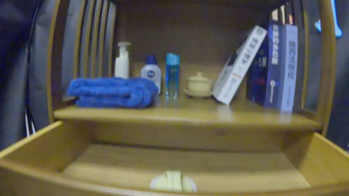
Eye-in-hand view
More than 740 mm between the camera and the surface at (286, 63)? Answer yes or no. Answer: No.
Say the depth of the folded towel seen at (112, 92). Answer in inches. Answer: Around 15.4 in.
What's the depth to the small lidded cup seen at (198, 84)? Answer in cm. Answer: Around 57.9 cm.
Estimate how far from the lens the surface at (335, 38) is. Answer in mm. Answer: Around 299 mm.
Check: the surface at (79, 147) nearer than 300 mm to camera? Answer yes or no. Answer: No.
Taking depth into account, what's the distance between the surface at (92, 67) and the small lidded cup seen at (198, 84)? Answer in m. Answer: Around 0.300 m.
